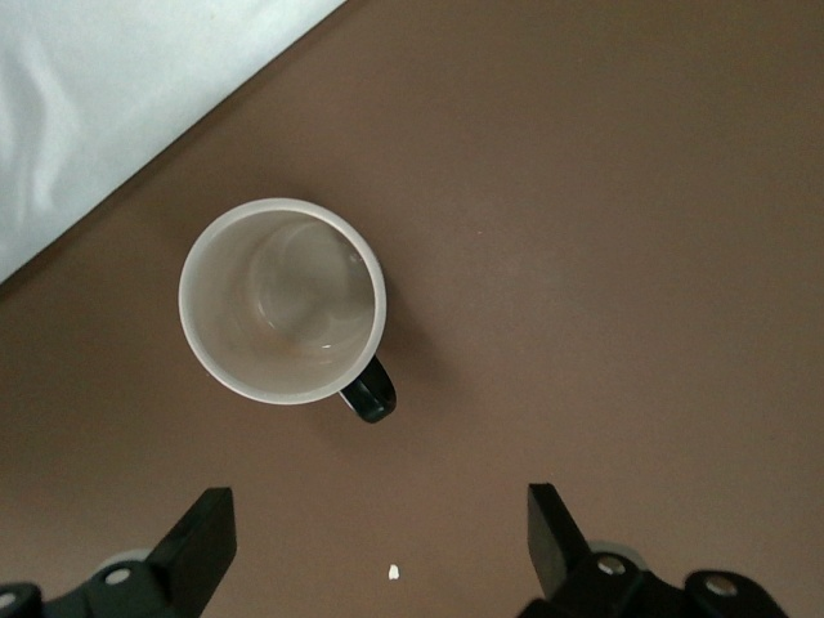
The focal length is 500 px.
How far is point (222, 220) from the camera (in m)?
0.24
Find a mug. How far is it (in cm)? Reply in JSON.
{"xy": [281, 295], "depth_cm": 31.2}
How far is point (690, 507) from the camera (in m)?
0.33
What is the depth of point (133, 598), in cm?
9.6
